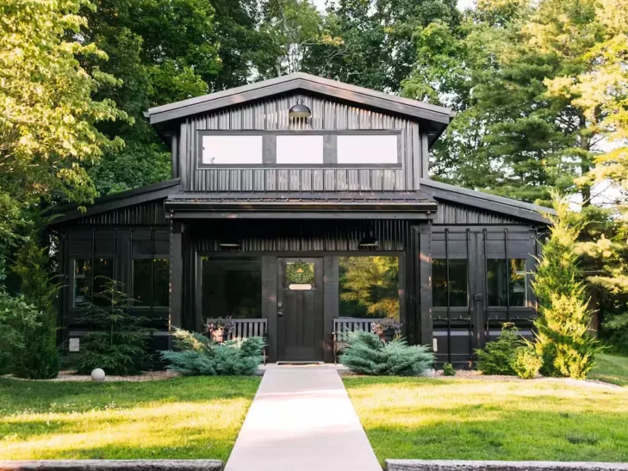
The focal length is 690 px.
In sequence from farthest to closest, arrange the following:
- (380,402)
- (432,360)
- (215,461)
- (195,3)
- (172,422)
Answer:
(195,3)
(432,360)
(380,402)
(172,422)
(215,461)

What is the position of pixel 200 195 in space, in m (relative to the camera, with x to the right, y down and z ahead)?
(-2.21, -0.77, 13.40)

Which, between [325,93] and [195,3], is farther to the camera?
[195,3]

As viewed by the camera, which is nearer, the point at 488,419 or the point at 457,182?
the point at 488,419

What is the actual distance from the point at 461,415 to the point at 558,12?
72.1ft

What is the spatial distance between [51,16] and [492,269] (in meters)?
9.65

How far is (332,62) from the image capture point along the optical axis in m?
32.5

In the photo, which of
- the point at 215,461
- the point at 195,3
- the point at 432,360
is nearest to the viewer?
the point at 215,461

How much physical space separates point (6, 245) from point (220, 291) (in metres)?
4.54

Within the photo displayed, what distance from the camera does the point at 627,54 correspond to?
2368cm

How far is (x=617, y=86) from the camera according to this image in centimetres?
2273

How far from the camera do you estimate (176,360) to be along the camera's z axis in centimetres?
1217

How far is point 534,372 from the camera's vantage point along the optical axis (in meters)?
12.2

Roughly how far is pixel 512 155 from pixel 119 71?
14.7 m

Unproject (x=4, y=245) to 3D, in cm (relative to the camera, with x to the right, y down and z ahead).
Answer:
(-591, 20, 1314)

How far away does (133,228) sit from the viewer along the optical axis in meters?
14.2

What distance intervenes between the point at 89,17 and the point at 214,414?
55.4ft

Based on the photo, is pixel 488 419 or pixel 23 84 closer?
pixel 488 419

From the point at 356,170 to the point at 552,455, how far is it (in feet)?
27.3

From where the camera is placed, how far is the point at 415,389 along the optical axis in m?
10.2

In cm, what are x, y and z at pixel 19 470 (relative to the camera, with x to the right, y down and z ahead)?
(-236, 189, 551)

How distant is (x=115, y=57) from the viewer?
20.2 metres

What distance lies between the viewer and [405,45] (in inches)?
1281
